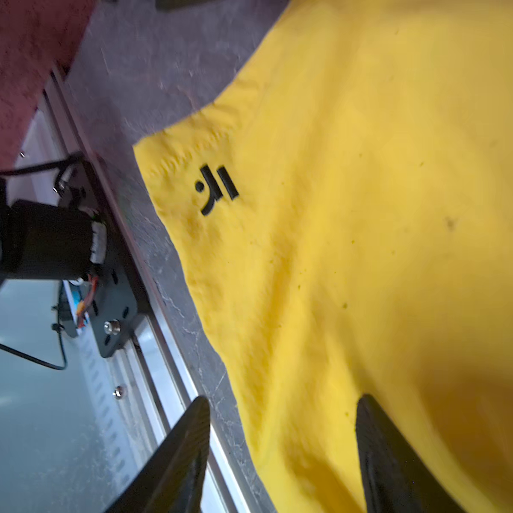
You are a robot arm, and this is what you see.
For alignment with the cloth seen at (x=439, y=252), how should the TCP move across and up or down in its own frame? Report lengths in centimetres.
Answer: 6.9 to the right and 3.2 up
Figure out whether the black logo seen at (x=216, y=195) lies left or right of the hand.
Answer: left
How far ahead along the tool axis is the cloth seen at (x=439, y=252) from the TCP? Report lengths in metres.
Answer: 0.046
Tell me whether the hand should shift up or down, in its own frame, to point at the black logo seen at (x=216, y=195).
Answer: up
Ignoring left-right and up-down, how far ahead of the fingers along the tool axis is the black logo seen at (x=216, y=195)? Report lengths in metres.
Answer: 0.116
